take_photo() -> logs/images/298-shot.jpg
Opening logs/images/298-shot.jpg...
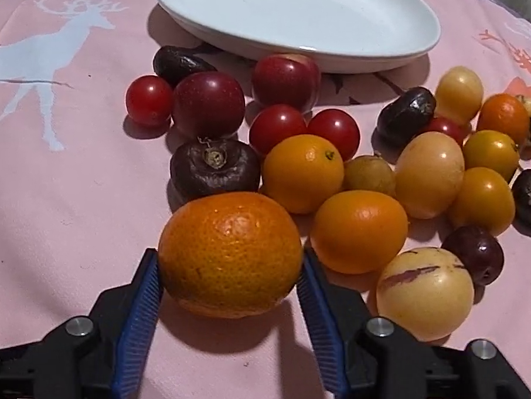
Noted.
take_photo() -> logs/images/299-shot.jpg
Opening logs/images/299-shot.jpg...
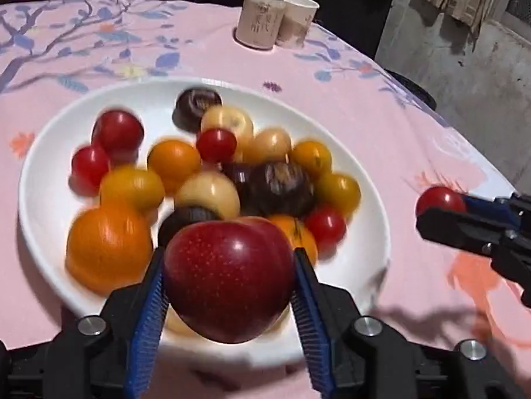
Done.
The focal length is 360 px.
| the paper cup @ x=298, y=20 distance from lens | 54.5 cm |
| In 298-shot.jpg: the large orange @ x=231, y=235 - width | 4.4 cm |
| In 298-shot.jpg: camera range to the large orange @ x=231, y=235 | 10.2 cm |
